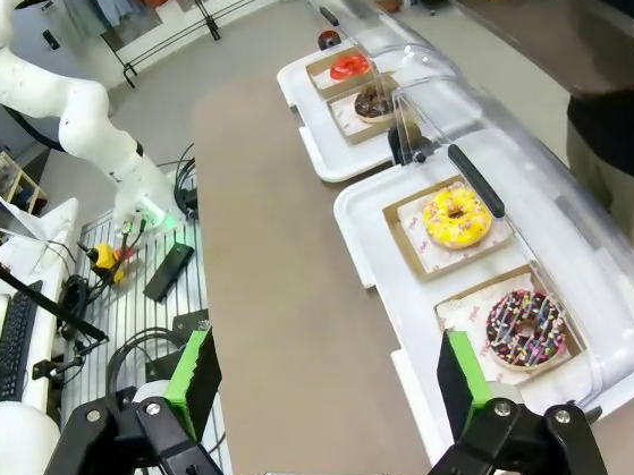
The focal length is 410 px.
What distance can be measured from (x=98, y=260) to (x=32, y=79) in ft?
1.507

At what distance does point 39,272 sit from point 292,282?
0.869 meters

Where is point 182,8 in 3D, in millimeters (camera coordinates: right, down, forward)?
(-1372, -2360, 3615)

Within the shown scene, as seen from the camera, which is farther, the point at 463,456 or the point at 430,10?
the point at 430,10

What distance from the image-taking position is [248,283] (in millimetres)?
628

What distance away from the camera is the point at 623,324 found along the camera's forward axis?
0.256 m

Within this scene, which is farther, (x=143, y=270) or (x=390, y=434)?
(x=143, y=270)

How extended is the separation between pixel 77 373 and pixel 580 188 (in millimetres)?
1020

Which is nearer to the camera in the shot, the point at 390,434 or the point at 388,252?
the point at 390,434

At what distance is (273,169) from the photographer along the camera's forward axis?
769 mm

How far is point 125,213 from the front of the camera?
976 mm

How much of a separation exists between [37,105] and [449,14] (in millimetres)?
2736

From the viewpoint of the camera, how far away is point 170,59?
3.826m

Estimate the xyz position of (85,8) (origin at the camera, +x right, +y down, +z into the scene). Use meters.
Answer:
(-2.167, -2.171, 3.016)

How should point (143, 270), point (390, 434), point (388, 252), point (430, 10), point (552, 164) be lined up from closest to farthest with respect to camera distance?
1. point (552, 164)
2. point (390, 434)
3. point (388, 252)
4. point (143, 270)
5. point (430, 10)

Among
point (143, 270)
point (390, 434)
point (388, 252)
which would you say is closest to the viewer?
point (390, 434)

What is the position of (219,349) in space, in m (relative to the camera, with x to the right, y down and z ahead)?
(-0.142, 0.164, 0.575)

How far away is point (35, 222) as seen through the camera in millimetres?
963

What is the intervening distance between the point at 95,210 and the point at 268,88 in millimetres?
2199

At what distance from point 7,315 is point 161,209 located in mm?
574

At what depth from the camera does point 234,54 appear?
326.2 cm

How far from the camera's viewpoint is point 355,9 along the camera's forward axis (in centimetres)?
69.1

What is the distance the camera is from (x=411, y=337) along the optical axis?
1.596 feet
